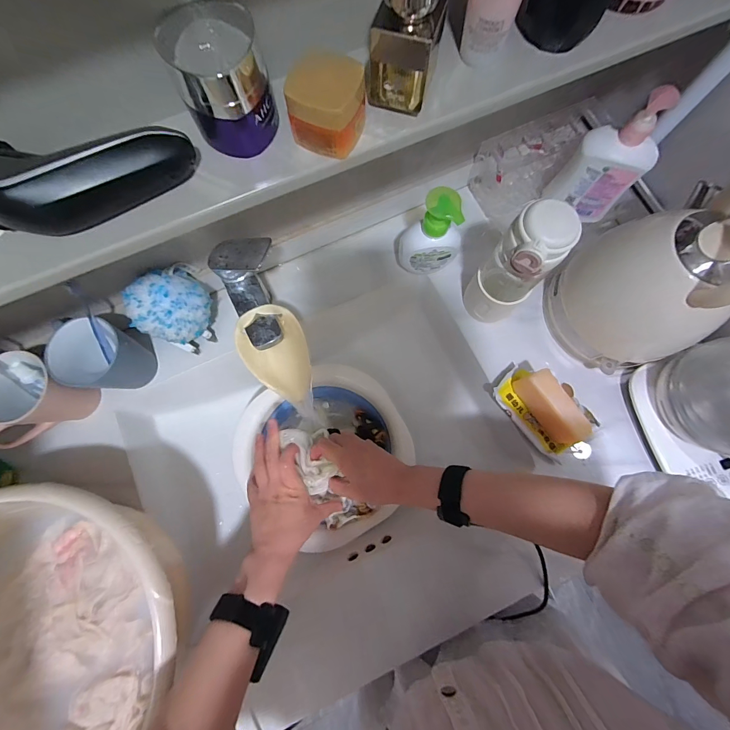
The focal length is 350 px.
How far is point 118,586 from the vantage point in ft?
1.411

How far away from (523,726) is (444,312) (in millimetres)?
467

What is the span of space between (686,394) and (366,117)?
521 millimetres

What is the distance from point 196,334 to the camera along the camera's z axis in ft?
1.637

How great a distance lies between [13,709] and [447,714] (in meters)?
0.510

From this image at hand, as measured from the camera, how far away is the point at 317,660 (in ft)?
1.539

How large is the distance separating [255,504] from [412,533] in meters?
0.226

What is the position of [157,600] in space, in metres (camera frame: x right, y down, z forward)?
(-0.211, 0.239, 0.351)

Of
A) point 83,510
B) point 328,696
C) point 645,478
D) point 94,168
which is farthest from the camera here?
point 328,696

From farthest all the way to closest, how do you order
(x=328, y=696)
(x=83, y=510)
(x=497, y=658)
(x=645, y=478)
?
(x=328, y=696) → (x=83, y=510) → (x=497, y=658) → (x=645, y=478)

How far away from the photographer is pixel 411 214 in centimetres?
57.5

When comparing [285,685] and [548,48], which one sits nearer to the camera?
[548,48]

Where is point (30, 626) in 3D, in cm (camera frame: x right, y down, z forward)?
(-39.7, 31.0, 41.0)

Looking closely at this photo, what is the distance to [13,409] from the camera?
447 mm

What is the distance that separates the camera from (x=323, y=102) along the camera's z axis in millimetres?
246

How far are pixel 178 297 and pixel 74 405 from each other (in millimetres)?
246

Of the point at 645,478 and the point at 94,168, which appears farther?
the point at 645,478

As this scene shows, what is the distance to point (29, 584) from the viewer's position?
16.83 inches

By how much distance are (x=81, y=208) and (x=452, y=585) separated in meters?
0.584

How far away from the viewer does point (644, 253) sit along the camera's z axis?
404 mm

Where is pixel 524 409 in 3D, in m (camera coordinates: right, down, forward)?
(0.239, 0.066, 0.516)

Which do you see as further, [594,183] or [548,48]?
[594,183]

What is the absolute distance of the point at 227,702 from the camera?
302mm
